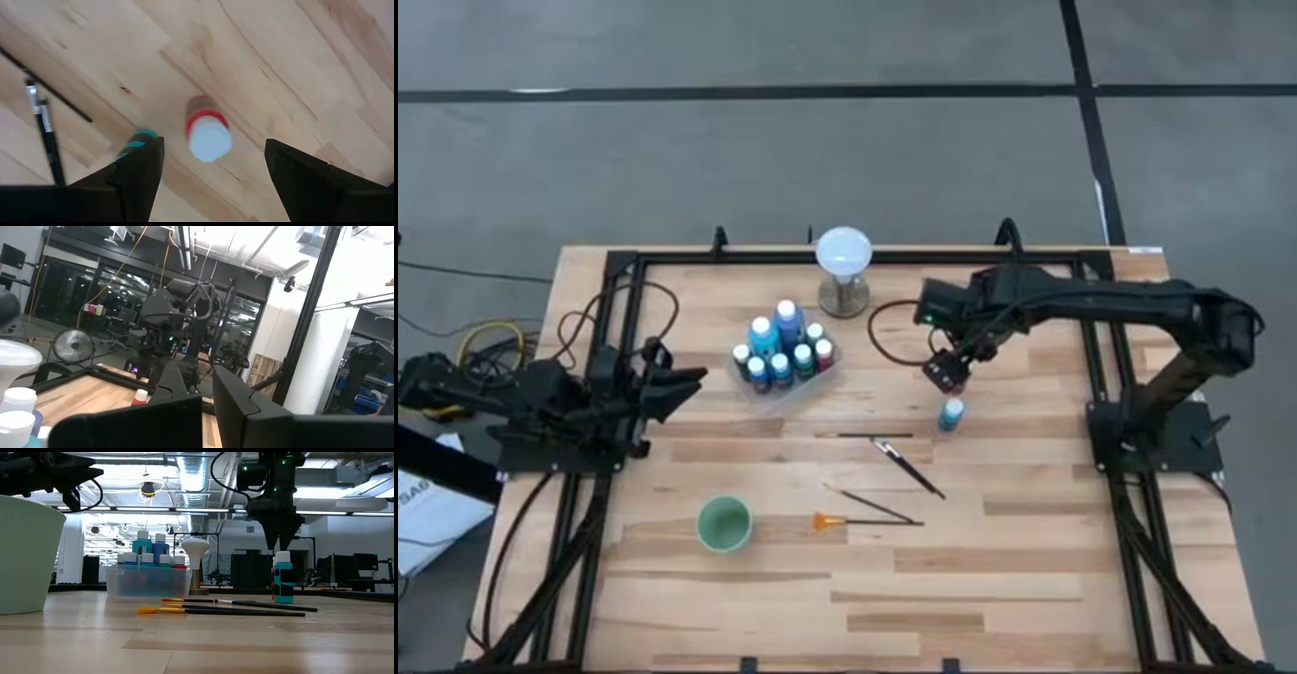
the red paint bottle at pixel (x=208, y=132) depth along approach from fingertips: 1.6 centimetres
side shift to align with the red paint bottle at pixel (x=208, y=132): 0.3 centimetres left
